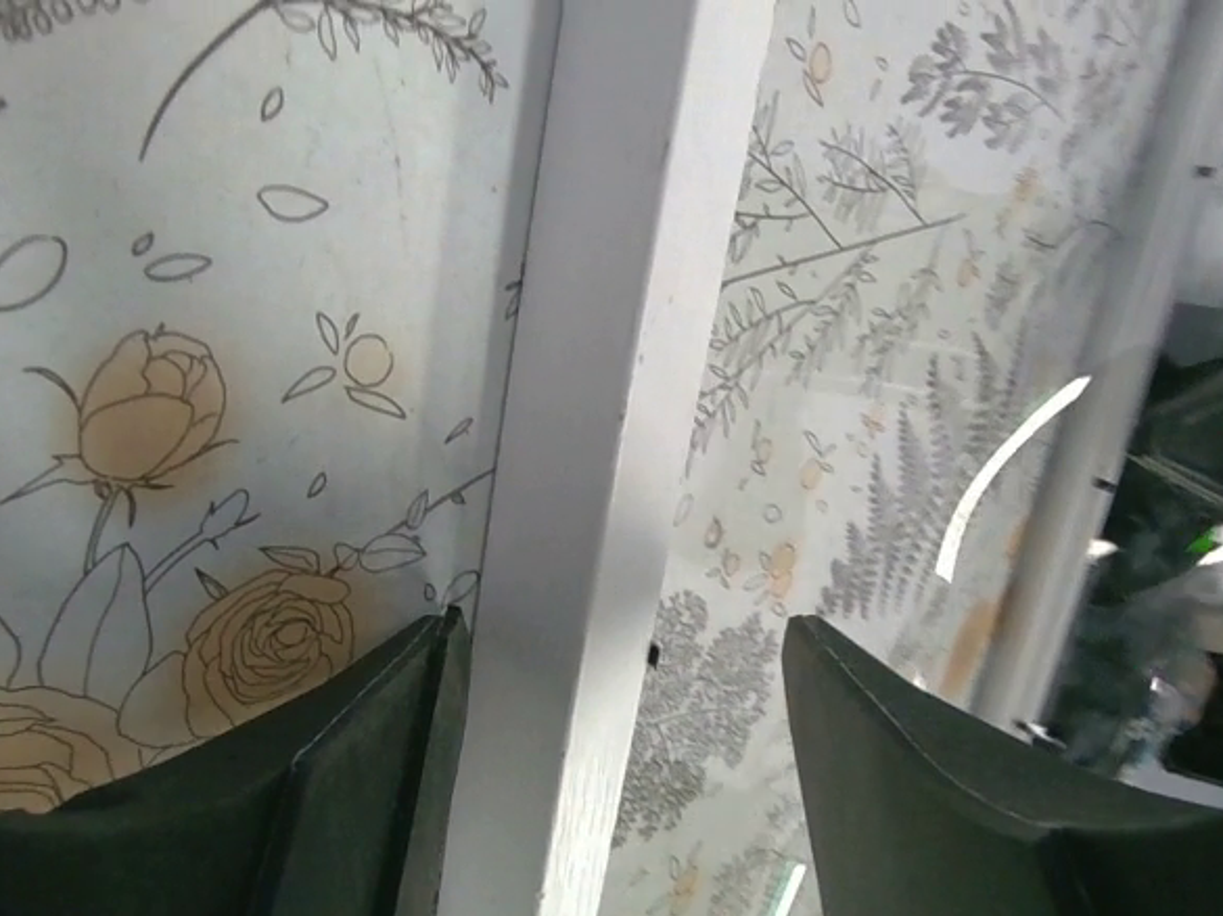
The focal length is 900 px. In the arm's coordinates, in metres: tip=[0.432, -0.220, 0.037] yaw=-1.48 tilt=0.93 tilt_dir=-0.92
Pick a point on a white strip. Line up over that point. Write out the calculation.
White strip: at (1071, 392)
Spot straight below the gripper: (622, 624)
Gap right in the image ≈ 0.316 m
Gap up in the image ≈ -0.037 m (measured parallel to the ground, though from here the point appears above the landing spot)
Image right, in the arm's axes = (cos(yaw), sin(yaw)) = (cos(-1.48), sin(-1.48)) = (0.091, -0.996)
Image up, in the arm's axes = (-sin(yaw), cos(yaw)) = (0.996, 0.091)
Move = gap right × image right + gap up × image up = 0.316 × (0.091, -0.996) + (-0.037) × (0.996, 0.091) = (-0.008, -0.318) m
New position = tip + move = (0.432, -0.220) + (-0.008, -0.318) = (0.424, -0.538) m
Distance to move = √((-0.008)² + (-0.318)²) = 0.318 m
Lined up already (within 0.02 m)? 0.318 ≥ 0.02, so no
